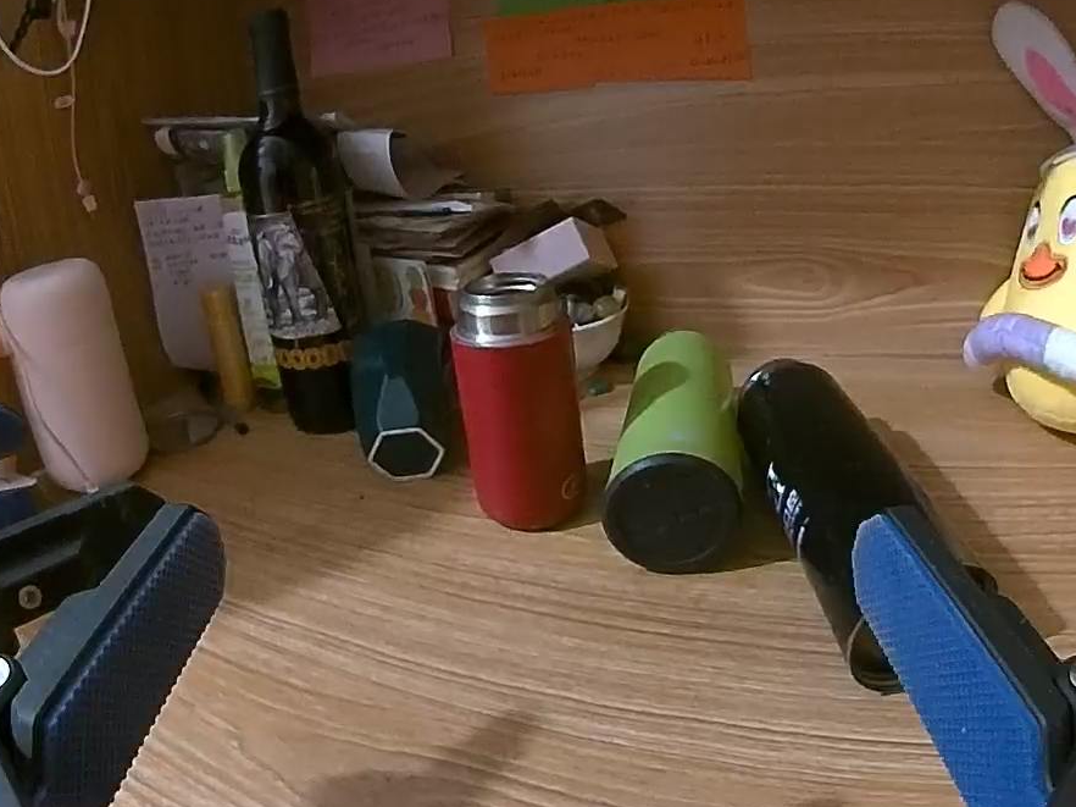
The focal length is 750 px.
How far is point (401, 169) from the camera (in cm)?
55.5
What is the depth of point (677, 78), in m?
0.540
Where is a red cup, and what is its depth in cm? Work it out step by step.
Pixel: (511, 327)
Endpoints: (504, 275), (531, 529)
Apparent span = √((531 − 504)² + (529 − 275)²) = 255 px
Physical span ≈ 13.4 cm
Depth = focal length × physical span ÷ apparent span = 750 × 13.4 ÷ 255 = 39.4 cm
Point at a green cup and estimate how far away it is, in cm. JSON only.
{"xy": [674, 498], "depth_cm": 32.7}
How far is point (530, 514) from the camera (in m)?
0.385
